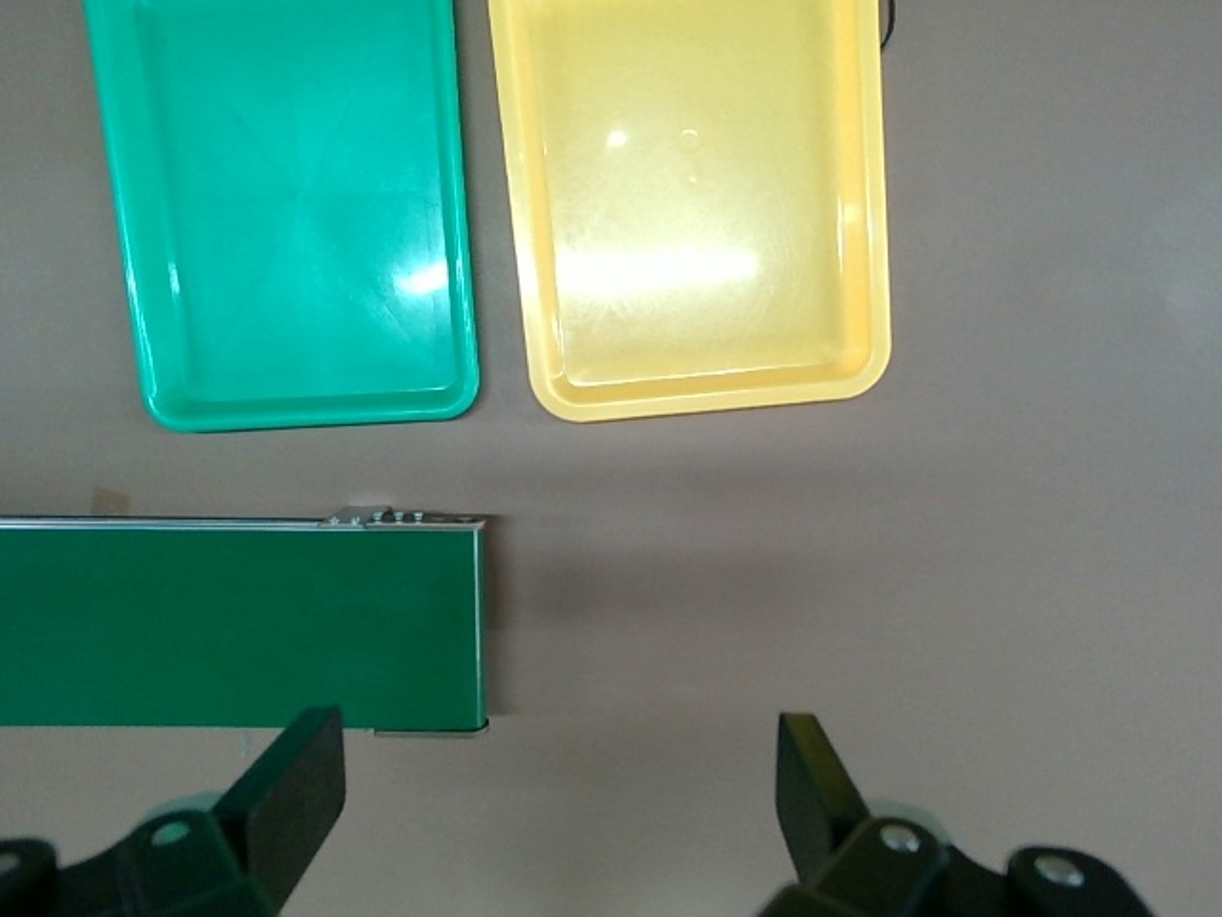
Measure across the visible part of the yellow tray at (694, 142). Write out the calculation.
Real size ≈ 26.4 cm
Opposite edges: (512, 211), (882, 197)
Size in the image = √((882 - 512)² + (211 - 197)²) = 370 px
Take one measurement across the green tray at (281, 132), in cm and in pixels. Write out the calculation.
Real size ≈ 24.9 cm
Opposite edges: (119, 220), (462, 195)
Size in the image = √((462 - 119)² + (220 - 195)²) = 344 px
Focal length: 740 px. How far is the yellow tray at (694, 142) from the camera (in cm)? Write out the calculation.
Distance from the camera = focal length · real size / size in the image = 740 · 26.4 / 370 = 52.8 cm
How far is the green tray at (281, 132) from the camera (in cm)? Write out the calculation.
Distance from the camera = focal length · real size / size in the image = 740 · 24.9 / 344 = 53.6 cm
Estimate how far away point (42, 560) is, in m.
0.516
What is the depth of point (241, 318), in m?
0.561
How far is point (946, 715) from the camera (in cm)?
60.5
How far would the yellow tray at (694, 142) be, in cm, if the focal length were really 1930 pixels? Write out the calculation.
Distance from the camera = focal length · real size / size in the image = 1930 · 26.4 / 370 = 137.7 cm
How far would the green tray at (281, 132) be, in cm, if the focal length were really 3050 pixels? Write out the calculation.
Distance from the camera = focal length · real size / size in the image = 3050 · 24.9 / 344 = 220.8 cm
